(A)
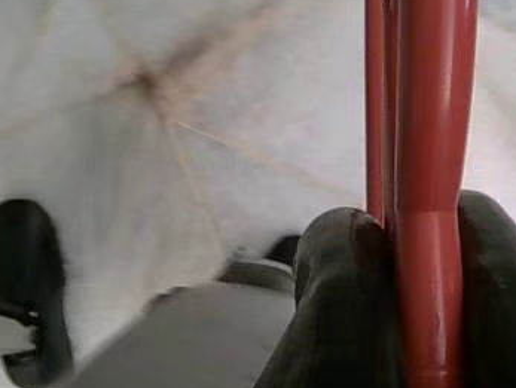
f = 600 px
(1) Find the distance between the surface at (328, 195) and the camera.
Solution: 614mm
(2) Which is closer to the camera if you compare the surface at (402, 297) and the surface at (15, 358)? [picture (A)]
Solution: the surface at (402, 297)
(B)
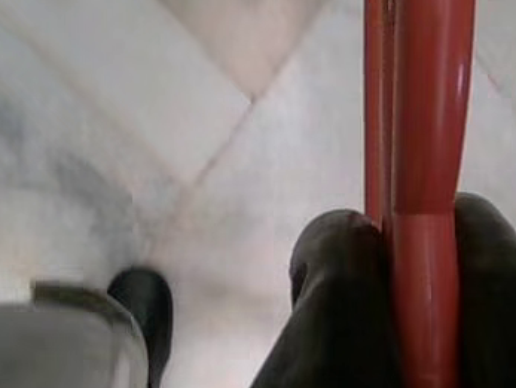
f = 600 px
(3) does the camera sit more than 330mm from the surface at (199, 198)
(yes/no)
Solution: yes
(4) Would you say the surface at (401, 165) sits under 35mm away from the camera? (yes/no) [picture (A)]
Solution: no
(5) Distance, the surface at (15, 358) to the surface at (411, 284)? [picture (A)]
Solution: 605mm
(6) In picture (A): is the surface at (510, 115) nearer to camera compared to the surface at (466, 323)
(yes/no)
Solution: no
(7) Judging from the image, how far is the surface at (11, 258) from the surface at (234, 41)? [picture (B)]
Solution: 304mm
